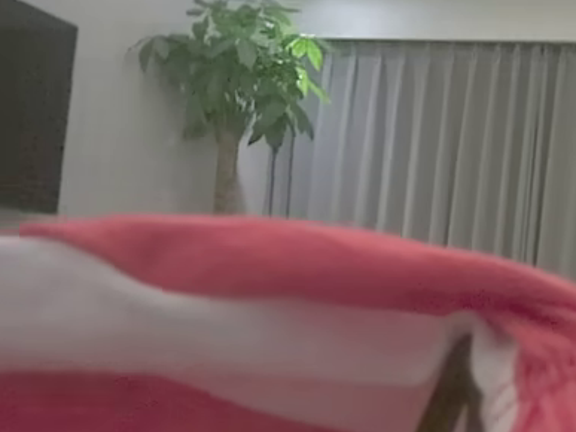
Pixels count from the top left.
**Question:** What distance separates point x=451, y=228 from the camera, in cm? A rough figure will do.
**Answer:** It's about 391 centimeters away.

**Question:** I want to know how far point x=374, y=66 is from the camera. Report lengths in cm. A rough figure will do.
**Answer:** About 427 centimeters from the camera.

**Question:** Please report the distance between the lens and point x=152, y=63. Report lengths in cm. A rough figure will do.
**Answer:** 363 centimeters from the camera.

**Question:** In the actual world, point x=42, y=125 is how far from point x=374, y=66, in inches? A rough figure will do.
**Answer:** That's roughly 75 inches.

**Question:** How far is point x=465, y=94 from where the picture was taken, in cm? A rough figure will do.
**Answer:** About 400 centimeters from the camera.

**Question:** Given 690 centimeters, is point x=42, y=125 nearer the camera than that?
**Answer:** yes

